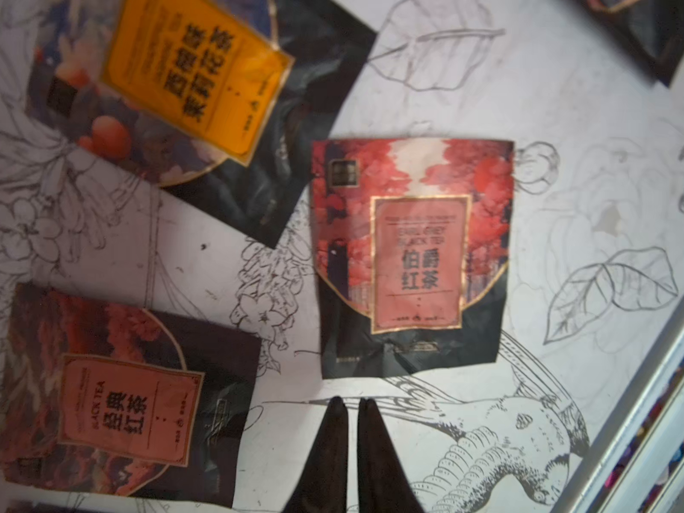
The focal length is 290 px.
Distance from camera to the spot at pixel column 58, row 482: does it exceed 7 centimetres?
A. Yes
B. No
A.

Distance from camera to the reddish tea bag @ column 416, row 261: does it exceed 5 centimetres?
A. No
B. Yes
B.

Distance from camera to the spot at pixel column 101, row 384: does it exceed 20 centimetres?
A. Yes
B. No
B.

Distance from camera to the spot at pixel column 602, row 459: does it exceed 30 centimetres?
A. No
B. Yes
A.

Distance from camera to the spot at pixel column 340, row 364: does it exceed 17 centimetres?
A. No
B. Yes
A.

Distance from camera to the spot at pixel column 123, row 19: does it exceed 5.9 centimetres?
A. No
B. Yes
B.

